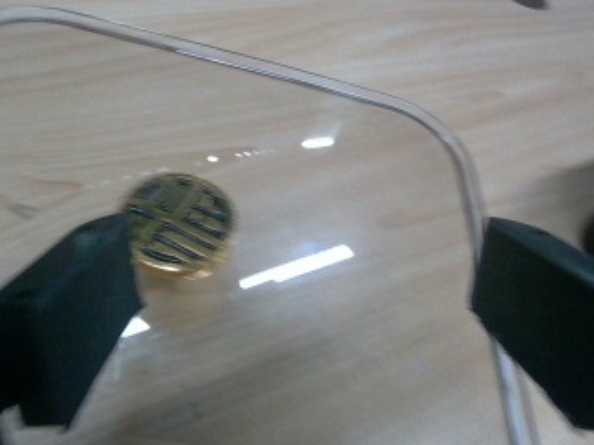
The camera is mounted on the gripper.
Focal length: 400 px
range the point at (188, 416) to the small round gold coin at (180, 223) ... 0.056 m
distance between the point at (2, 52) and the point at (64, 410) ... 0.181 m
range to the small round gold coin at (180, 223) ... 0.110 m
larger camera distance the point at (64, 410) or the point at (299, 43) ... The point at (299, 43)
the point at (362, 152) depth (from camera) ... 0.197 m
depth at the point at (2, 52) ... 0.172 m
